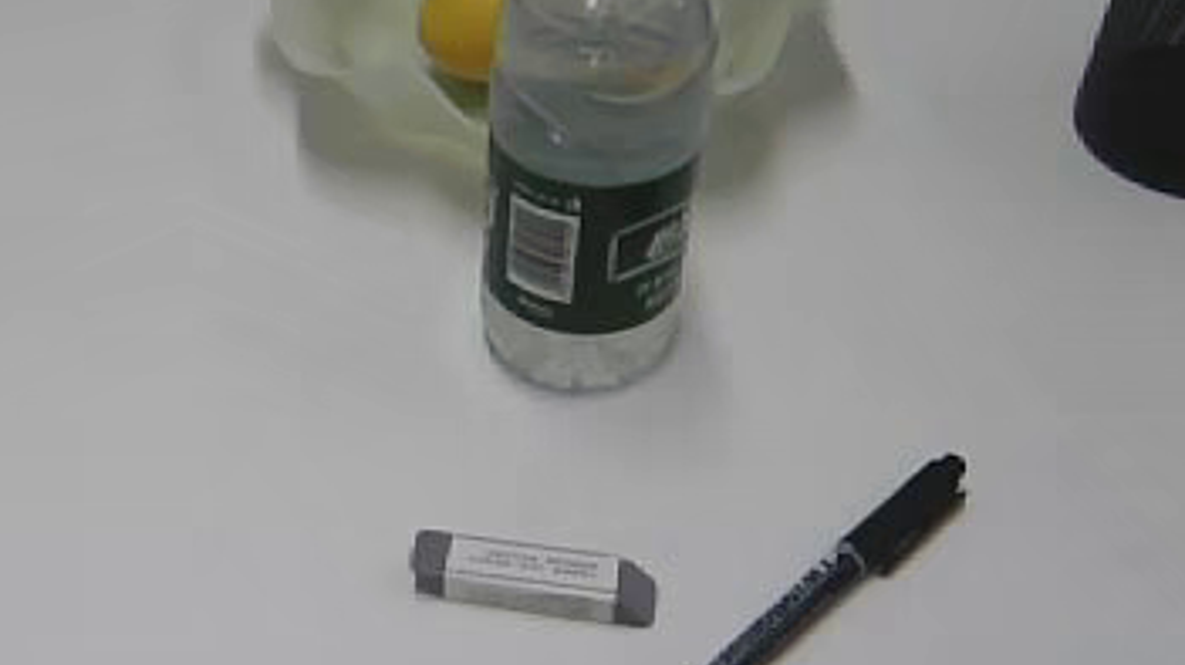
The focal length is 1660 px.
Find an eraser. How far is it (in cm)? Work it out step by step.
Pixel: (568, 582)
Opposite edges: (411, 559), (652, 595)
Apparent size = √((652 − 411)² + (595 − 559)²) = 244 px
Physical size ≈ 6.4 cm
Distance = focal length × physical size ÷ apparent size = 1660 × 6.4 ÷ 244 = 43.5 cm
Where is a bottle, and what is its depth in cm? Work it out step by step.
Pixel: (606, 32)
Opposite edges: (495, 70), (711, 87)
Apparent size = √((711 − 495)² + (87 − 70)²) = 217 px
Physical size ≈ 5.5 cm
Distance = focal length × physical size ÷ apparent size = 1660 × 5.5 ÷ 217 = 42.1 cm
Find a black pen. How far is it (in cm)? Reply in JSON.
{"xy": [886, 538], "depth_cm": 44.4}
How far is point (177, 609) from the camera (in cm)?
44.2
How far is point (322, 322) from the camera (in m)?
0.515
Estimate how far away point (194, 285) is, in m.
0.527
